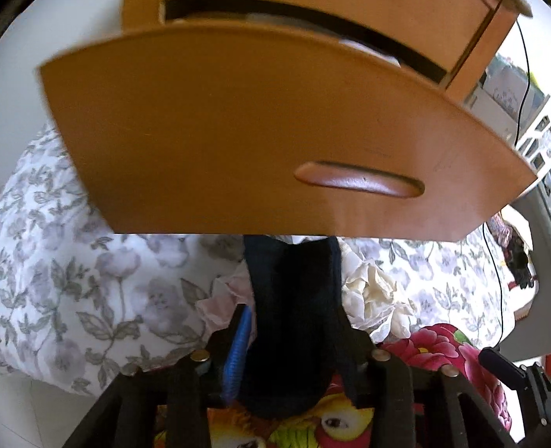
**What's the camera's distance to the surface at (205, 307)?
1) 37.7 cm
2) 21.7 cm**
2) 21.7 cm

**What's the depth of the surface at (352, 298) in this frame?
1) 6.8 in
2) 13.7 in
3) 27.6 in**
1) 6.8 in

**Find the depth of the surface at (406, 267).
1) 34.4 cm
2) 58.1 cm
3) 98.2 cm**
1) 34.4 cm

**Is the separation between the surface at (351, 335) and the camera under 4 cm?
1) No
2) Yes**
1) No

